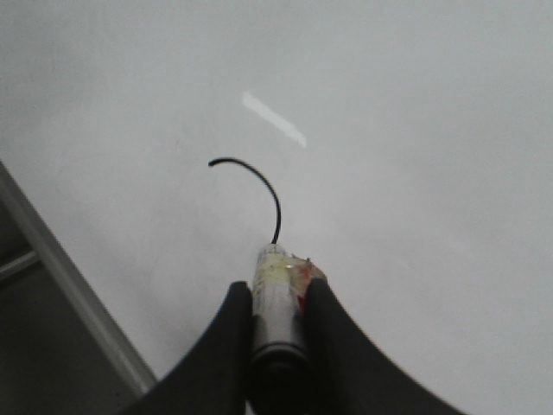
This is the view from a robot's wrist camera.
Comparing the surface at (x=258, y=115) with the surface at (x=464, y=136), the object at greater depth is the surface at (x=258, y=115).
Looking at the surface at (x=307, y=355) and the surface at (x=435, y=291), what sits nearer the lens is the surface at (x=307, y=355).
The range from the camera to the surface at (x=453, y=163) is 17.9 cm.
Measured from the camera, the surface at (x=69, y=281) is 29.4 cm away.
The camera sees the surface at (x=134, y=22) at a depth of 28.4 cm.
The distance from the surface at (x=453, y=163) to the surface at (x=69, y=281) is 25.6 cm.
